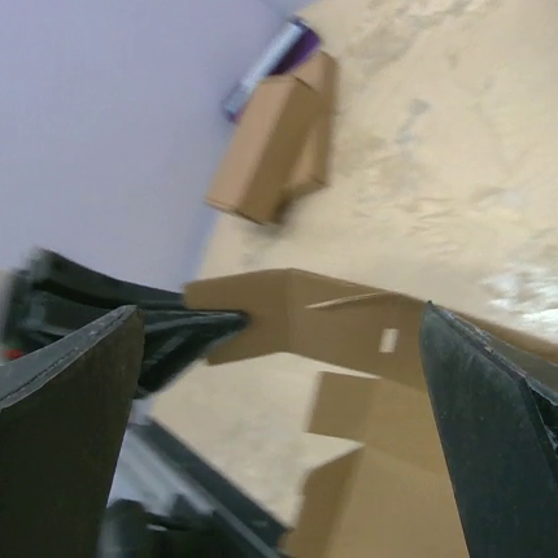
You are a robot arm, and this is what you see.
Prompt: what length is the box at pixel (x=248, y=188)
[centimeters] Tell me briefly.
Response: That's around 17.9 centimeters.

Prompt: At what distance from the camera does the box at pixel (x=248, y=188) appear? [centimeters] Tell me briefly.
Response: 61.2 centimeters from the camera.

